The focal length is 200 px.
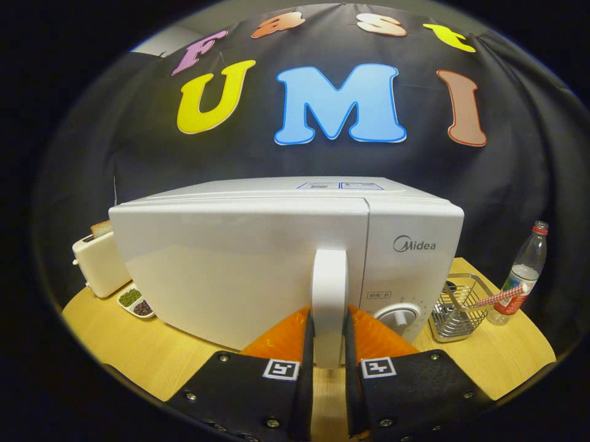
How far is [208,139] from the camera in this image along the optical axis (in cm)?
55.7

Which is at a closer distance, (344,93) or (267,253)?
(267,253)

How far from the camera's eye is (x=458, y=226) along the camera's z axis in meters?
0.103

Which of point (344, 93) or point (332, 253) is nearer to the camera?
point (332, 253)

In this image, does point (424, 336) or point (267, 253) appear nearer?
point (267, 253)

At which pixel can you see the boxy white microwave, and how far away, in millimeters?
(276, 257), 137 millimeters

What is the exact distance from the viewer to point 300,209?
12.4 cm

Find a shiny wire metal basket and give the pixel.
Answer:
(458,312)

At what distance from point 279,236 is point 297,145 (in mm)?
445

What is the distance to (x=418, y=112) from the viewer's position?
37.5cm

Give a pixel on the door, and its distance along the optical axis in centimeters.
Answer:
[238,270], 14.8 centimeters

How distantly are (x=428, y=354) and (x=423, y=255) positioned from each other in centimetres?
8.0

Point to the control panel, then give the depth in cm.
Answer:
[413,257], 11.7 cm

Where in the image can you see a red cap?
(539, 230)

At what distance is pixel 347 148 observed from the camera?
46.7 cm

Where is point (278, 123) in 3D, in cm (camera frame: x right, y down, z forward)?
(-5.6, -30.9, 50.0)

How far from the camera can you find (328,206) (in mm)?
121

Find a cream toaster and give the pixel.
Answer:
[98, 260]

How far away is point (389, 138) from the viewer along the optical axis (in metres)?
0.424

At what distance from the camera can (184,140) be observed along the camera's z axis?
1.876 feet

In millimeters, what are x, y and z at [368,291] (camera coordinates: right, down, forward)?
(52, 60, 132)

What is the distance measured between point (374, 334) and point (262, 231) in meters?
0.101

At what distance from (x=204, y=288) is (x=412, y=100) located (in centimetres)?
61.6
